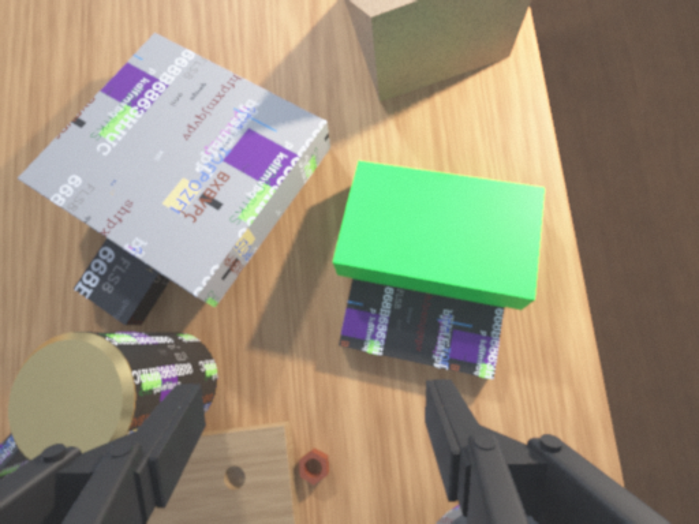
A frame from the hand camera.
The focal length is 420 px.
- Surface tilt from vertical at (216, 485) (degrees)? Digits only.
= 89
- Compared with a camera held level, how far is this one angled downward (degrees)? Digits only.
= 78
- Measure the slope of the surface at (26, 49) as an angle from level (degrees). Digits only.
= 0
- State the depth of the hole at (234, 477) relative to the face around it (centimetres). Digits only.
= 0.7
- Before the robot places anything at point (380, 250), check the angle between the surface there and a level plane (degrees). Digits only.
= 10
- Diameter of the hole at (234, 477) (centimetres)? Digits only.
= 1.6
